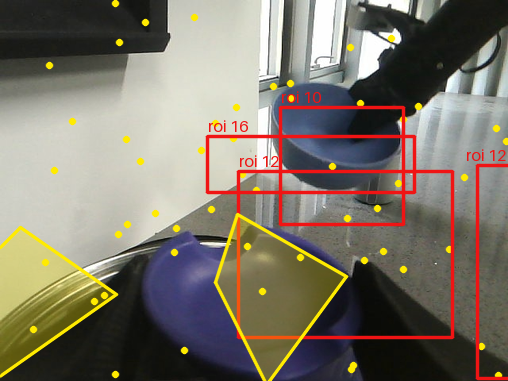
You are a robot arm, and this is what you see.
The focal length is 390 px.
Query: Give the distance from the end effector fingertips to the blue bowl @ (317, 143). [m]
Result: 0.364
